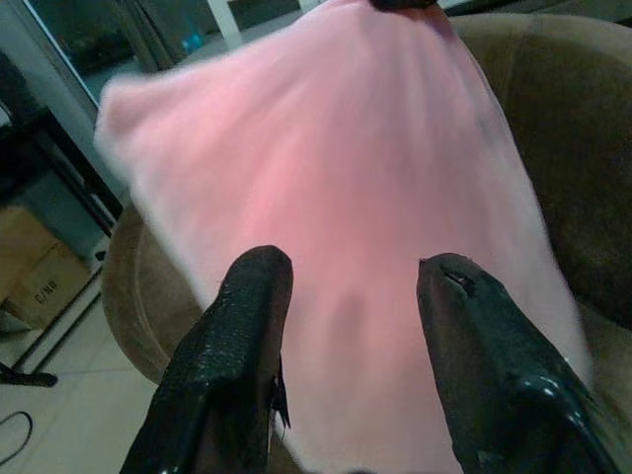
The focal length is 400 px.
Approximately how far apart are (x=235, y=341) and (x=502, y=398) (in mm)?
42

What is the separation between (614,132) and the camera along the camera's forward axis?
0.448 metres

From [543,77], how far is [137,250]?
0.603 m

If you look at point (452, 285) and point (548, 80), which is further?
point (548, 80)

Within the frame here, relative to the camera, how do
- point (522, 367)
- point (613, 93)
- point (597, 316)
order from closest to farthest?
point (522, 367)
point (613, 93)
point (597, 316)

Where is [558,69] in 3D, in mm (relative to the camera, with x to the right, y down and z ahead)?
(298, -208, 497)

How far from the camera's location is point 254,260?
0.086 meters

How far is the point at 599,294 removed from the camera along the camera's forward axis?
0.517m

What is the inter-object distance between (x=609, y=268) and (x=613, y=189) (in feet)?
0.328

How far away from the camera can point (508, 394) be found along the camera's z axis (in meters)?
0.061

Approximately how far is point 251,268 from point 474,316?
0.043 metres

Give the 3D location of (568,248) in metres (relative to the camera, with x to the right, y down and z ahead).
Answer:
(0.330, 0.015, 0.530)

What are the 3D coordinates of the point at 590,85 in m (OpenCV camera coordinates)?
(0.318, -0.178, 0.469)

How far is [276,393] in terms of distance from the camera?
74mm

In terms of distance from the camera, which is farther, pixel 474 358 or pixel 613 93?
pixel 613 93

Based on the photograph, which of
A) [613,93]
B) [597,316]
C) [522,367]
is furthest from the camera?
[597,316]

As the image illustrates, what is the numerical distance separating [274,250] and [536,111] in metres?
0.538

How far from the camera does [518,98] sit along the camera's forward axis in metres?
0.529

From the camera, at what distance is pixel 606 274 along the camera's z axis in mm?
493

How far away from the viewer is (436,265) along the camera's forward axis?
0.298 ft

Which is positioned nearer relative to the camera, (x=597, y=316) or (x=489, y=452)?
(x=489, y=452)

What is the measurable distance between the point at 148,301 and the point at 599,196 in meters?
0.604

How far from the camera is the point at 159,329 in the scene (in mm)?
583
